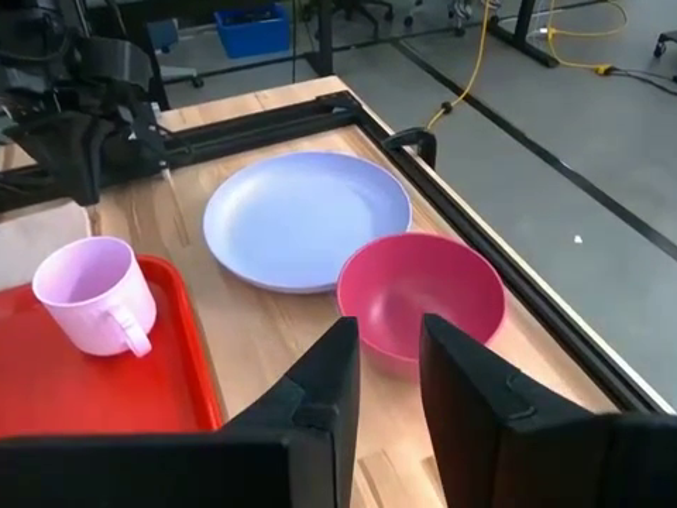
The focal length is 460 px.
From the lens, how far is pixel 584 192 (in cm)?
206.9

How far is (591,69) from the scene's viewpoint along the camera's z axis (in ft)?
9.79

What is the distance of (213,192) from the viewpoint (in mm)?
646

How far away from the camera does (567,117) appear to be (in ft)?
8.39

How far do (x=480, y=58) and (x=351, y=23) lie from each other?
3.638 feet

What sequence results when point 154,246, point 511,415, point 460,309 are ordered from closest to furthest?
1. point 511,415
2. point 460,309
3. point 154,246

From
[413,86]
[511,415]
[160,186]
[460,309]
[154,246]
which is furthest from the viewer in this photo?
[413,86]

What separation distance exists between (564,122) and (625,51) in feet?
3.92

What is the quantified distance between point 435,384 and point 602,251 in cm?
199.3

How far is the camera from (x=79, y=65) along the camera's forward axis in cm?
38.3

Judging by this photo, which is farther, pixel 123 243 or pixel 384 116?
pixel 384 116

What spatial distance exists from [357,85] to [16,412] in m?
2.83

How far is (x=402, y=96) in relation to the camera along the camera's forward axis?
2.80m

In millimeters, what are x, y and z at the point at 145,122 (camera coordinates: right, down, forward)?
(-300, -206, 714)

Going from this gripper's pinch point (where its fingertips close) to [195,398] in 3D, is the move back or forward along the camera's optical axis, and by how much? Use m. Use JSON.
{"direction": "forward", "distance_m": 0.304}

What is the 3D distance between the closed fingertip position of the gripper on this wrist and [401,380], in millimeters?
339

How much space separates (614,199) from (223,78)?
2.37 metres

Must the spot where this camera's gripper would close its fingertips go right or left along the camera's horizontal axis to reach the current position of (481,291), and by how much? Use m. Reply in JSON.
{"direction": "right", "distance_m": 0.123}

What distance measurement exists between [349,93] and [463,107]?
6.841 feet

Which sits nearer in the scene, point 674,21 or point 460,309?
point 460,309

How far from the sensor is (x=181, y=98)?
2773 mm

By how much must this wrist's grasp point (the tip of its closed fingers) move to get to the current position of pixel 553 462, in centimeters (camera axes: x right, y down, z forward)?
(1.1, 0.3, -6.2)

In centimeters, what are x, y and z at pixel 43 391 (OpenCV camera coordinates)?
(-27.5, 12.8, 42.4)

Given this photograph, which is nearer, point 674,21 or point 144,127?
point 144,127

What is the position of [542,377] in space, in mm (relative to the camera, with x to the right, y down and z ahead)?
(192, 116, 427)

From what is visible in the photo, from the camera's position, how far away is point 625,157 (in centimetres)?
226.5

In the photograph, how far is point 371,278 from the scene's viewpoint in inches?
18.06
